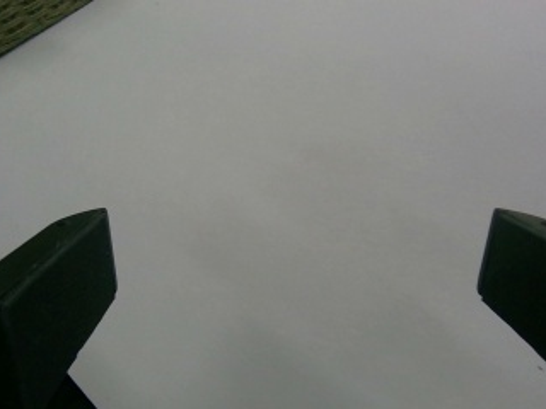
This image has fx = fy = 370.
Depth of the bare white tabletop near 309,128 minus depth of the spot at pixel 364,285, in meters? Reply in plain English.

Close to 0.065 metres.

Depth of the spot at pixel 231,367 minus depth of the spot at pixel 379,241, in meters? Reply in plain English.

Close to -0.029 metres.

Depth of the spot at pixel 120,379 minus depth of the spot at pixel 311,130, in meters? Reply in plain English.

Close to -0.077 metres.

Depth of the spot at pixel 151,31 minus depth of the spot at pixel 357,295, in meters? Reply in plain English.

Close to 0.156 metres.

